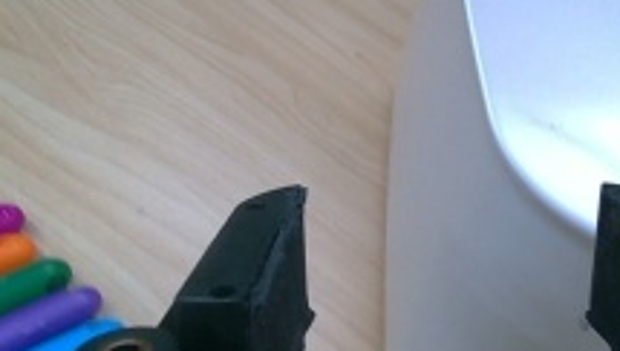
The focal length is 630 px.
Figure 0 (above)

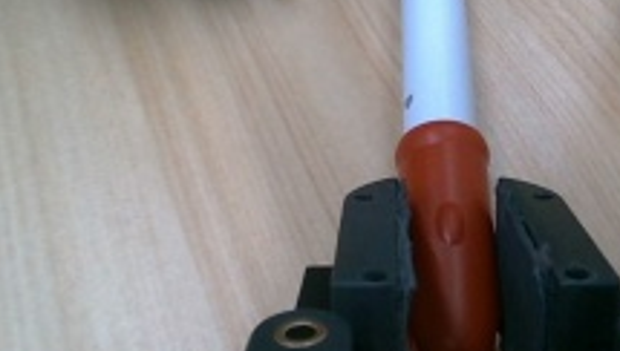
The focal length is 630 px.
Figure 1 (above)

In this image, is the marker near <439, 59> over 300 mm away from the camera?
No
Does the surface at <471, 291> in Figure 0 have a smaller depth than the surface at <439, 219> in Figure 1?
No
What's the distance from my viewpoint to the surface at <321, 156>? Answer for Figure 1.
About 137 mm
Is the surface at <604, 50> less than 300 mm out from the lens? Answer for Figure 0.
No
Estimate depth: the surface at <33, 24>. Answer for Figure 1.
About 168 mm
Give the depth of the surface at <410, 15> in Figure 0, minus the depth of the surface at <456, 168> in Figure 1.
357 mm
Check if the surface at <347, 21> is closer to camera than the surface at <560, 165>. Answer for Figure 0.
No
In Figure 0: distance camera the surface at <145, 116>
About 342 mm
